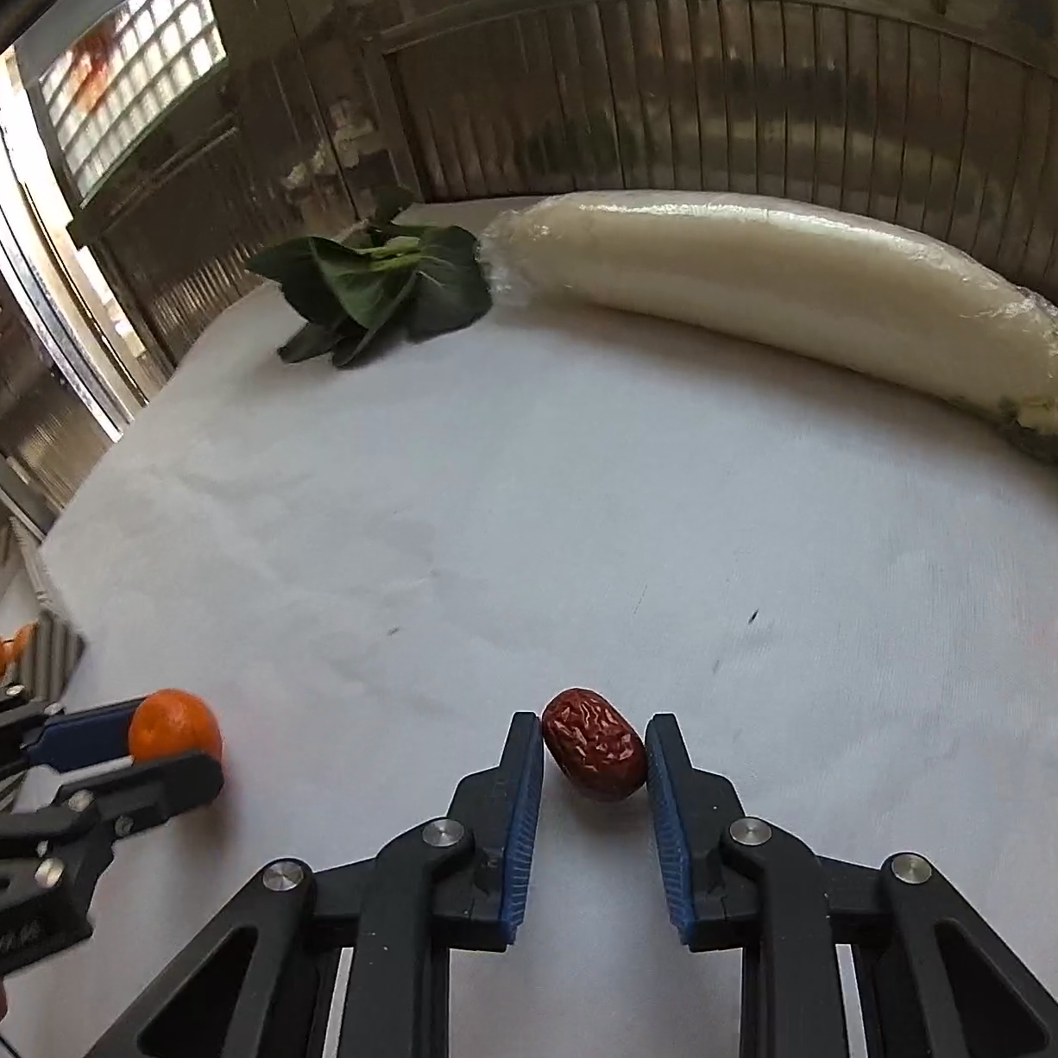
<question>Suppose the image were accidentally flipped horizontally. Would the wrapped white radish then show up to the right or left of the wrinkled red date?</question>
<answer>left</answer>
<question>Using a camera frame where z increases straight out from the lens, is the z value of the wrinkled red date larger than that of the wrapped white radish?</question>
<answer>no</answer>
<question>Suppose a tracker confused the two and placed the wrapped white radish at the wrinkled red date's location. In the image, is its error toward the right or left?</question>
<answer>left</answer>
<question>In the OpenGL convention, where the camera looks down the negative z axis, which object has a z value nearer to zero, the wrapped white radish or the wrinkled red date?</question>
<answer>the wrinkled red date</answer>
